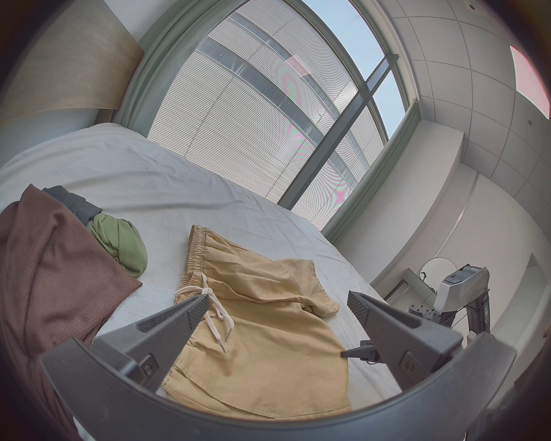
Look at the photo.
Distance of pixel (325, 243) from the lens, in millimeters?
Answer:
1267 mm
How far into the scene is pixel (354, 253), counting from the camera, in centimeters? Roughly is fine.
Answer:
191 cm
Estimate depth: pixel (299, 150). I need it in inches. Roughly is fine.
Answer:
54 in
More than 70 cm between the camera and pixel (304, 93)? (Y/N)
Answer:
Y
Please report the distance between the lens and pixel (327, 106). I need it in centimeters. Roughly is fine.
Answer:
121 cm
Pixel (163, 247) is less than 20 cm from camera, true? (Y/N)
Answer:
N
